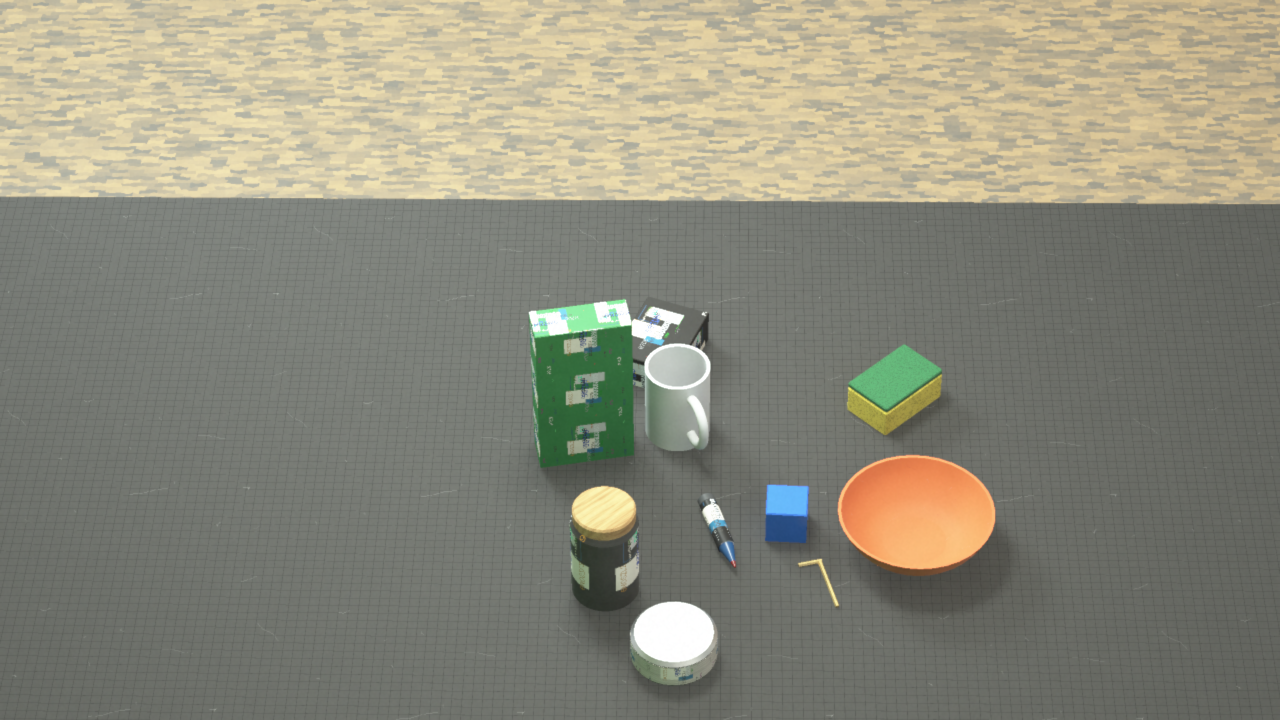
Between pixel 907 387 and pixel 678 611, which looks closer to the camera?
pixel 678 611

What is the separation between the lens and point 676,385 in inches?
132.82

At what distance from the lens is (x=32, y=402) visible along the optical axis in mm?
3412

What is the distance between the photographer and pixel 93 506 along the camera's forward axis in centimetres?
330.0

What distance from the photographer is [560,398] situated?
3.27 metres

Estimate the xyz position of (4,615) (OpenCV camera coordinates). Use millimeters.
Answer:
(-632, 254, 3193)

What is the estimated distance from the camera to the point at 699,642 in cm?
311.2

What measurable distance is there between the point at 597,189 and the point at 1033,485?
1791 mm

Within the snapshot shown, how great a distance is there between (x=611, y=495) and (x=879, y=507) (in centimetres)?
30.3

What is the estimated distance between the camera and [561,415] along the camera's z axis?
129.38 inches

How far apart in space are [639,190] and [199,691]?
200.6 centimetres

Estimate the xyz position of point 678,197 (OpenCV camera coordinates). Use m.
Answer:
(0.060, -0.252, 4.976)

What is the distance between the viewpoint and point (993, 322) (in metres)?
3.49

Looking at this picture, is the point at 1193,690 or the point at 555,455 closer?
the point at 1193,690

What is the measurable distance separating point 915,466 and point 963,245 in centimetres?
39.1

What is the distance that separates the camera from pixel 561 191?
4.99m

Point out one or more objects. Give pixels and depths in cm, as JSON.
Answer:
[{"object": "mug", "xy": [677, 398], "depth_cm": 329.7}, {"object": "bowl", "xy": [916, 514], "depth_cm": 327.5}]

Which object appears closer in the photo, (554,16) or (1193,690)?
(1193,690)
